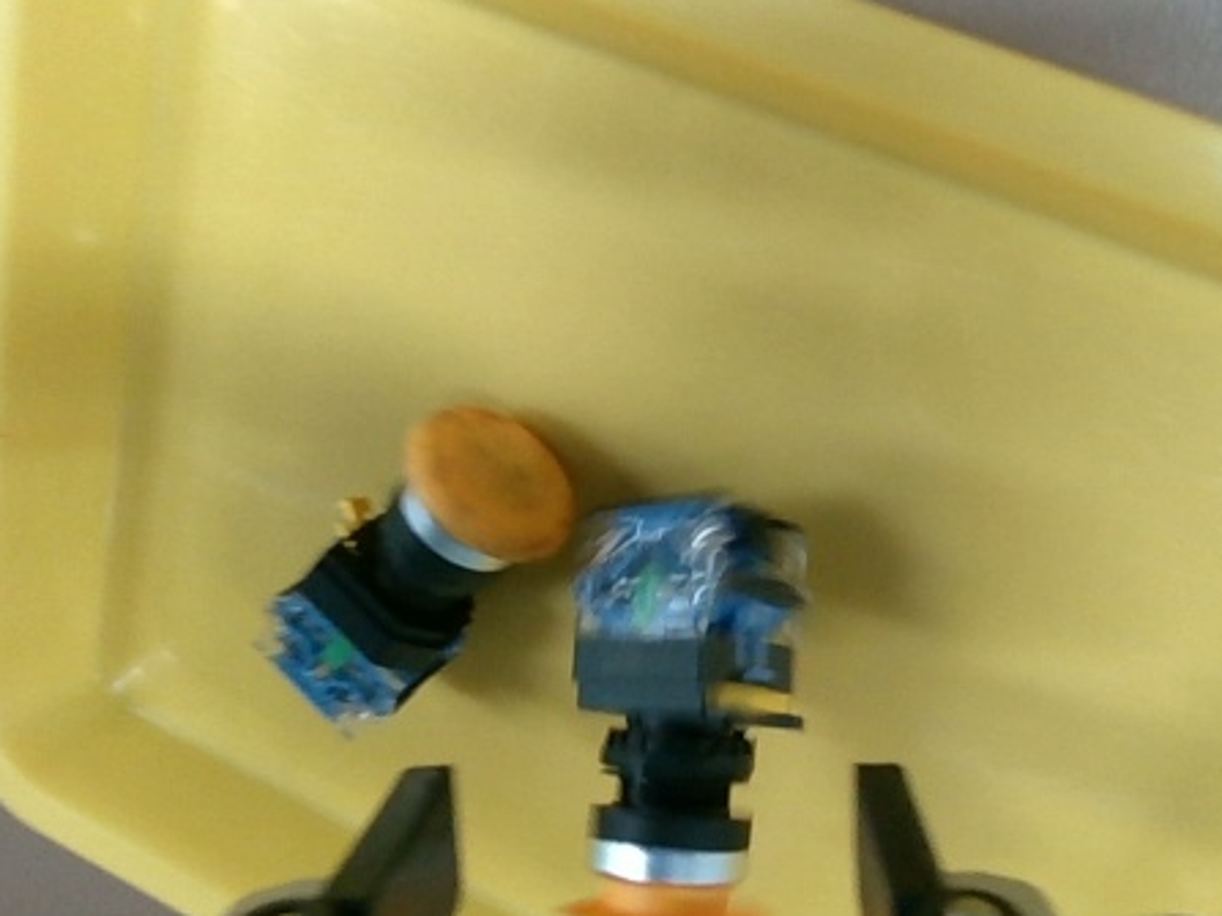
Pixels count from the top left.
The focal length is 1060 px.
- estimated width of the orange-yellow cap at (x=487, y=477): 3.8 cm
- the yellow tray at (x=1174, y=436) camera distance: 19.7 cm
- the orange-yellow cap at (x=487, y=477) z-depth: 22.0 cm
